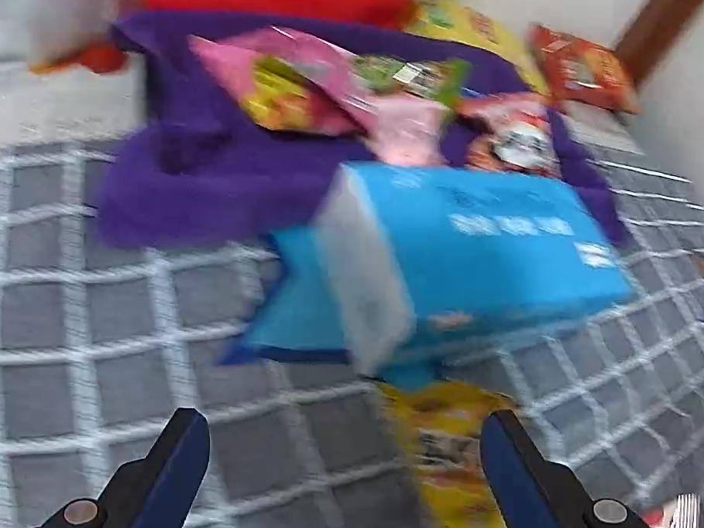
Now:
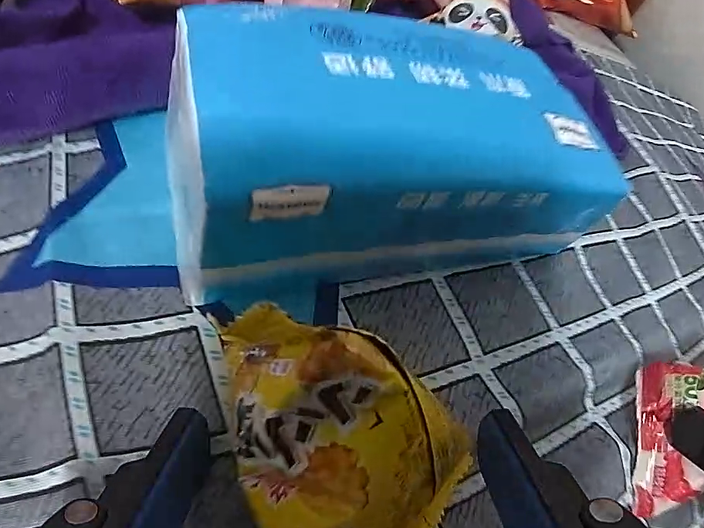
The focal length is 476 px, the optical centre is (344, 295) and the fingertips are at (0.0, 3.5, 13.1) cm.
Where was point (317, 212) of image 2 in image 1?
[463, 327]
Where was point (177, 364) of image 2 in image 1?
[362, 415]
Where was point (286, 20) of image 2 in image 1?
[424, 185]
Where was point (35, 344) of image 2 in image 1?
[258, 404]
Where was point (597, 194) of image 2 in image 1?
[610, 296]
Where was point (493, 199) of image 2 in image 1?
[550, 309]
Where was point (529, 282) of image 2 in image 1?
[563, 352]
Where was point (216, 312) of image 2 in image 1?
[381, 381]
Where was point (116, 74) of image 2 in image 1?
[280, 199]
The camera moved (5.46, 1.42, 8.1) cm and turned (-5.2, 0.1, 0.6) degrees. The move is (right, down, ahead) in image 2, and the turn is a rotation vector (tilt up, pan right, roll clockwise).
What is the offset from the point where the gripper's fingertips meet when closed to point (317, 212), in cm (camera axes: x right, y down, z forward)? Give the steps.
Same point in image 1: (463, 327)
Lens distortion: small
Corrected for the turn = (463, 327) rotated by (5.2, -0.1, -0.6) degrees = (462, 283)
Shift in x = 462 - 317 = 145 px
Pixels from centre = 462 - 344 = 118 px
Depth = (focal length × move right - pixels from centre × move ahead) / shift = (476 × 5.46 - 118 × 8.1) / 145 = (2598.96 - 955.8) / 145 = 1643.16 / 145 = 11.3 cm
Right of the camera = (x - centre x) × depth / focal length = (317 - 344) × 11.3 / 476 = -0.6 cm
Down from the camera = (y - centre y) × depth / focal length = (212 - 295) × 11.3 / 476 = -2.0 cm
From the fingertips = (right, down, depth) - fingertips = (-0.6, -2.0, 11.3) - (0.0, 3.5, 13.1) = (-0.6, -5.5, -1.8) cm
Between the fingers? no
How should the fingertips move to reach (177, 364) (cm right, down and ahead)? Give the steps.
Same point in image 1: (362, 415)
Lens distortion: small
Corrected for the turn = (362, 415) rotated by (5.2, -0.1, -0.6) degrees = (362, 370)
Shift in x = 362 - 177 = 185 px
Pixels from centre = 362 - 344 = 18 px
Depth = (focal length × move right - pixels from centre × move ahead) / shift = (476 × 5.46 - 18 × 8.1) / 185 = (2598.96 - 145.8) / 185 = 2453.16 / 185 = 13.3 cm
Right of the camera ≈ -4.9 cm
Down from the camera ≈ 2.0 cm
From the fingertips = (right, down, depth) - fingertips = (-4.9, 2.0, 13.3) - (0.0, 3.5, 13.1) = (-4.9, -1.5, 0.2) cm
Between the fingers? maybe
